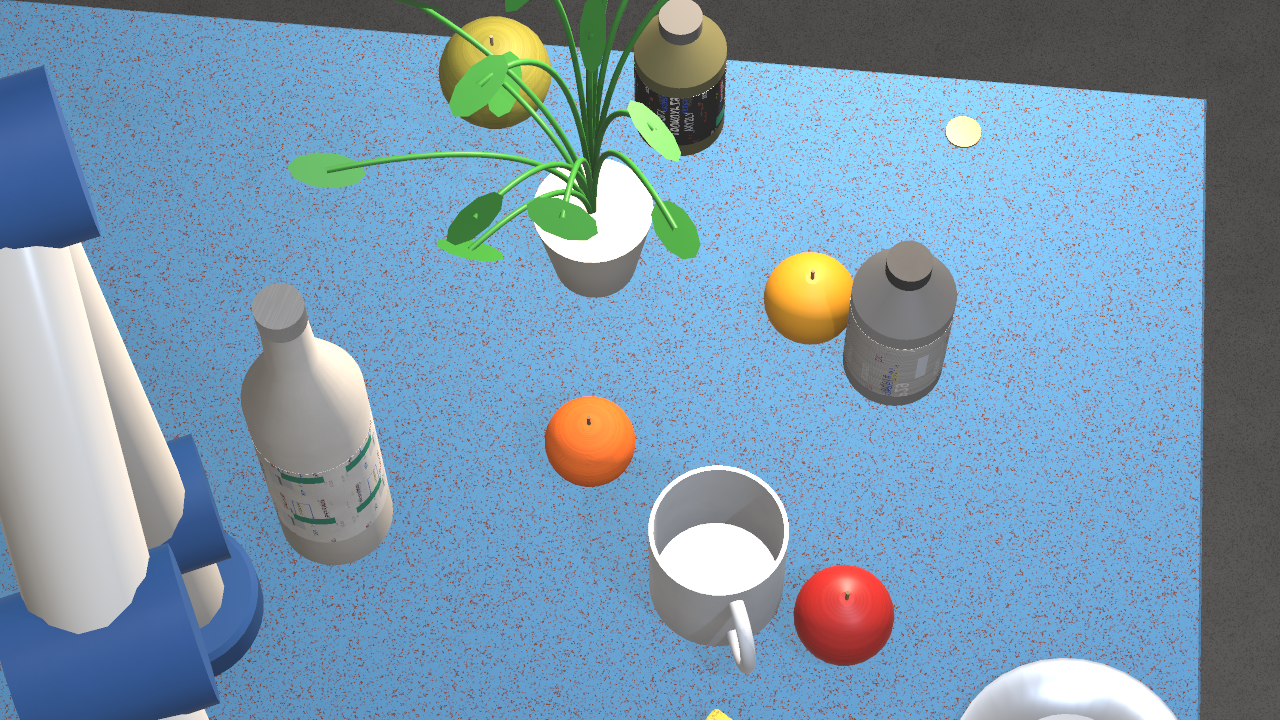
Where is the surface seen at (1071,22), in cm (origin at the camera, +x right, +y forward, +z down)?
(49.1, 300.9, -38.4)

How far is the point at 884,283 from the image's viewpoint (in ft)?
5.62

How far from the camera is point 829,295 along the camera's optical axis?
70.41 inches

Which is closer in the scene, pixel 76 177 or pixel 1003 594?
pixel 76 177

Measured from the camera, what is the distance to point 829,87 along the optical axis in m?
1.93

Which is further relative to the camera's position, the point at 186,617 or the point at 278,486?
the point at 278,486

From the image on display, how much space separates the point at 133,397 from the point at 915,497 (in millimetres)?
599

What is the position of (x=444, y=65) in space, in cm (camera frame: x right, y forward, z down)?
(-13.8, 187.2, -20.9)

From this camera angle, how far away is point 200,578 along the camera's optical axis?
1656mm

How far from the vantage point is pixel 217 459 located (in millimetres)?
1799

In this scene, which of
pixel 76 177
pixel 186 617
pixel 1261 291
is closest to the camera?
pixel 76 177

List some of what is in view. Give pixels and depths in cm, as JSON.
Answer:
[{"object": "bottle", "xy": [683, 74], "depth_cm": 181.6}]

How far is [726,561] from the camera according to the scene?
5.769 ft

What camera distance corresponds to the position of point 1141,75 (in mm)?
2977

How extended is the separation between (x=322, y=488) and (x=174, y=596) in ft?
1.43

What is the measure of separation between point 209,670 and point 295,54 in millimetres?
789

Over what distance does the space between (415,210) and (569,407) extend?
0.22 meters

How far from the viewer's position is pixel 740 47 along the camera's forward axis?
299.8 centimetres
